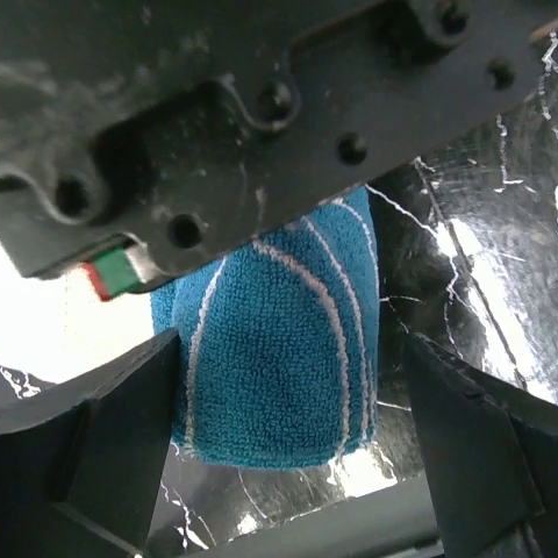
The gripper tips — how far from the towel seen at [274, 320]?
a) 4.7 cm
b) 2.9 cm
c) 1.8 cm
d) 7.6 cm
b)
